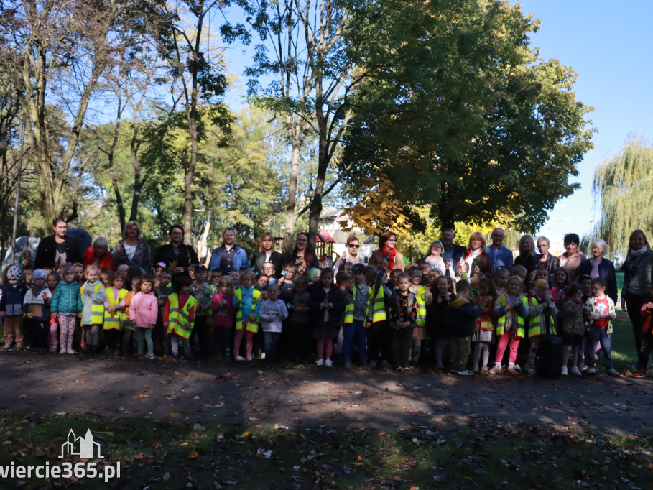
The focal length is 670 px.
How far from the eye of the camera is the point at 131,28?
1727 centimetres

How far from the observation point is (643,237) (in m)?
11.2

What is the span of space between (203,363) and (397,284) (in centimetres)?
333

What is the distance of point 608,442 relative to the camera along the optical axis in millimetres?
6657

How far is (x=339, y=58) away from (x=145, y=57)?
5022 millimetres

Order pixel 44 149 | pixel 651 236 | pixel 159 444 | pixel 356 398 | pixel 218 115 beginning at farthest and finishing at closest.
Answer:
pixel 651 236
pixel 218 115
pixel 44 149
pixel 356 398
pixel 159 444

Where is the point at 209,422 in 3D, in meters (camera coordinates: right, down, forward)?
(-1.20, 1.82, 6.92)

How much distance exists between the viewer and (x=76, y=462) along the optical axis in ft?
18.3

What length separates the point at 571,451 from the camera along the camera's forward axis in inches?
251

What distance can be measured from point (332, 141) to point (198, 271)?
415 inches

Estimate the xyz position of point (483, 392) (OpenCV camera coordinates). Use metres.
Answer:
(2.08, 1.96, 8.92)

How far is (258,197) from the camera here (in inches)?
1870

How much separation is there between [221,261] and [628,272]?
7028 mm

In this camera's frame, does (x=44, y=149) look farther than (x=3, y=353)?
Yes

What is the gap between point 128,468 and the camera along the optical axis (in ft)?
18.2

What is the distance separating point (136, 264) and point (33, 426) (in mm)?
5766

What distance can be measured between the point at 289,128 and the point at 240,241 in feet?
100

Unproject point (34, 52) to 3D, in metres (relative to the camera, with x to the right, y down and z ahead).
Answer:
(-7.59, -5.00, 17.58)

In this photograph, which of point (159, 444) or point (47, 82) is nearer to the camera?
point (159, 444)

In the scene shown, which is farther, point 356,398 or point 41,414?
point 356,398

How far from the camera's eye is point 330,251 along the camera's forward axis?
28.7 m

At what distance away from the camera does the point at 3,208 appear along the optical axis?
1468 inches

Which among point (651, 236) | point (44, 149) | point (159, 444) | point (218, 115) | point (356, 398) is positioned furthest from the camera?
point (651, 236)
